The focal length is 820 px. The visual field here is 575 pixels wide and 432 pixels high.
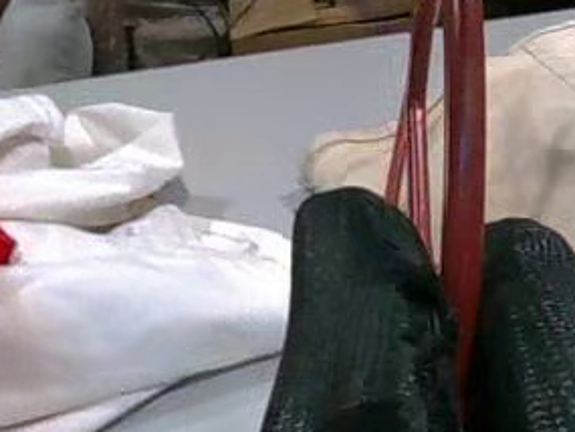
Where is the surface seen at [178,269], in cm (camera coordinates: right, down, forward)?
(-4.0, 2.0, 31.1)

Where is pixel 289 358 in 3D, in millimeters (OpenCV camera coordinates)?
(0, 12, 69)

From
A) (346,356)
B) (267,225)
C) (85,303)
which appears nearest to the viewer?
(346,356)

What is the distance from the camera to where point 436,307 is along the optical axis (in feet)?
0.23

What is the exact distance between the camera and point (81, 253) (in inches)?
12.39

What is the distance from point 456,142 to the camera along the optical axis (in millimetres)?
78

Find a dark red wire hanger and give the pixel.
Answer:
[461,87]

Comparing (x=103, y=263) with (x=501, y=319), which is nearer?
(x=501, y=319)

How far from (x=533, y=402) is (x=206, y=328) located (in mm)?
242

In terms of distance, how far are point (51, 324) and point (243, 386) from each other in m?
0.07

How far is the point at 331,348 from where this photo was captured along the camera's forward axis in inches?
2.60

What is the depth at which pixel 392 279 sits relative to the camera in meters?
0.07

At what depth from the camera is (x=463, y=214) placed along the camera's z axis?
7.6 cm

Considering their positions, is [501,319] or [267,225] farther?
[267,225]

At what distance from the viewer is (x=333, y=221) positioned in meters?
0.08

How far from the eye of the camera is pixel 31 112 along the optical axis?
0.40 m

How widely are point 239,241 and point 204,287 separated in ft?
0.28

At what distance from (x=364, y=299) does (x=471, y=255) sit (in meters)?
0.01
